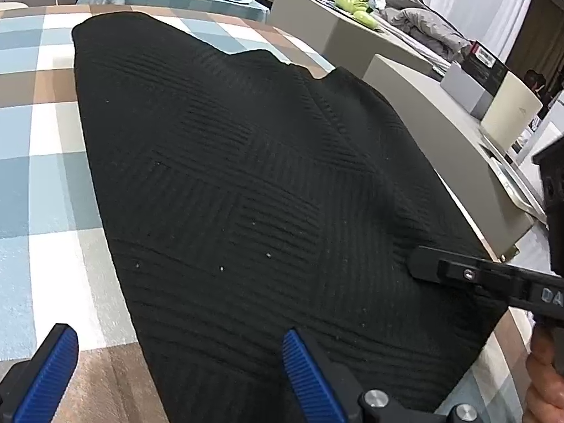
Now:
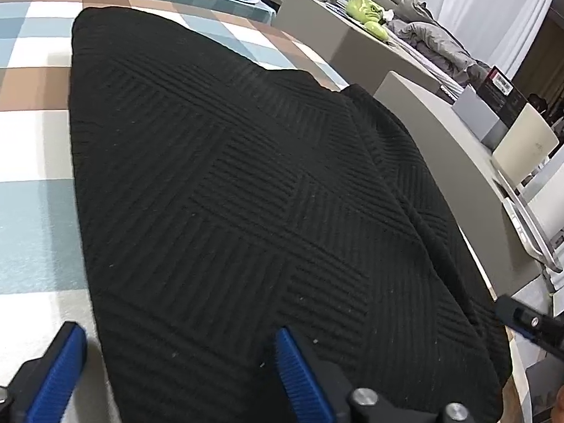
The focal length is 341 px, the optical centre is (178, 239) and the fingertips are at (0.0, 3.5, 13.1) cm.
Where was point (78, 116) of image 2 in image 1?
[87, 107]
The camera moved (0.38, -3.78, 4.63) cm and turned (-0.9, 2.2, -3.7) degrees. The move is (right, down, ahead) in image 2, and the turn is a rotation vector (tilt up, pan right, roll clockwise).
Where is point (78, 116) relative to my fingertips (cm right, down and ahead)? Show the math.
Match in image 1: (87, 107)
Lens distortion: too large to triangulate
Depth by eye ≈ 17.3 cm
Right of the camera ≈ -5.5 cm
Down from the camera ≈ -6.7 cm
Offset = (right, down, depth) - fingertips = (-5.5, -6.7, 17.3) - (0.0, 3.5, 13.1) = (-5.5, -10.2, 4.2) cm
Between the fingers? no
